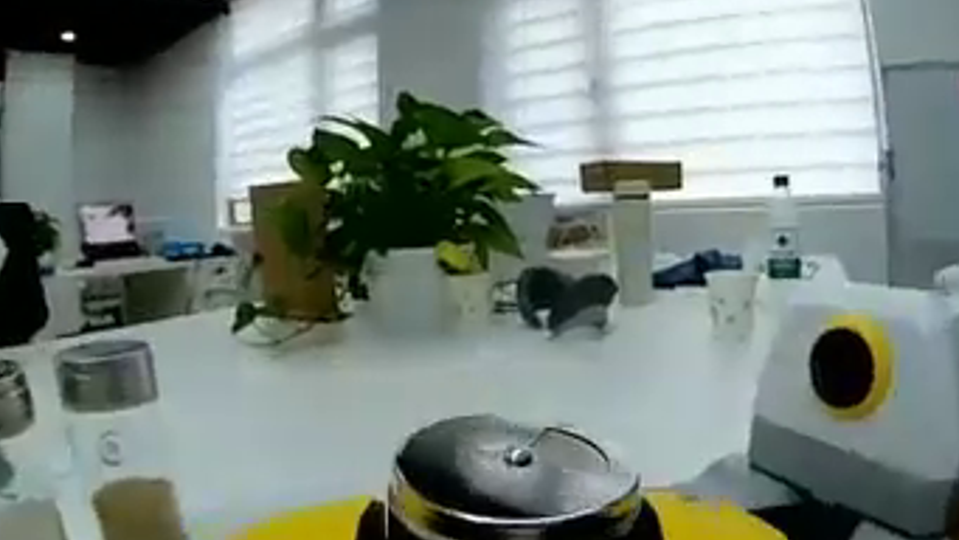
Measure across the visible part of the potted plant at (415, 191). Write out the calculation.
True size ≈ 33.5 cm
Opposite edges: (340, 278), (484, 113)
Size in pixels = √((484 - 340)² + (278 - 113)²) = 219 px
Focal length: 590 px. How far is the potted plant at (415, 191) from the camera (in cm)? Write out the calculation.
Depth = focal length × true size / size in pixels = 590 × 33.5 / 219 = 90.3 cm
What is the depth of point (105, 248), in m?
2.589
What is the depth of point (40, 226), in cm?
227.8
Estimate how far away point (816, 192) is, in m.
2.038
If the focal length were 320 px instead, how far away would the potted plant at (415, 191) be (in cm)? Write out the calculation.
Depth = focal length × true size / size in pixels = 320 × 33.5 / 219 = 48.9 cm
